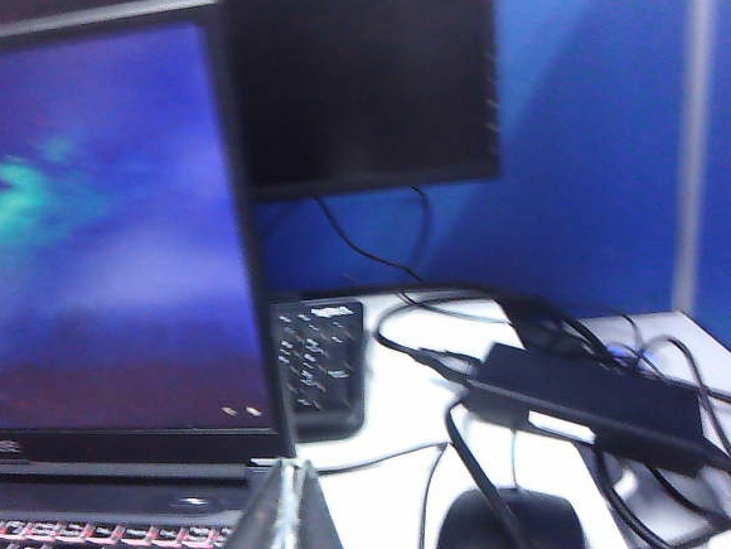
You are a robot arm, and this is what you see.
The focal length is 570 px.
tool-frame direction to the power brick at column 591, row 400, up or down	down
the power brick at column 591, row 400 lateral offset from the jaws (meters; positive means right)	+0.150
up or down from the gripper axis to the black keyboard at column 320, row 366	down
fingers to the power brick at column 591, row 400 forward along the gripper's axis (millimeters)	182
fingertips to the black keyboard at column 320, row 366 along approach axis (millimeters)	240
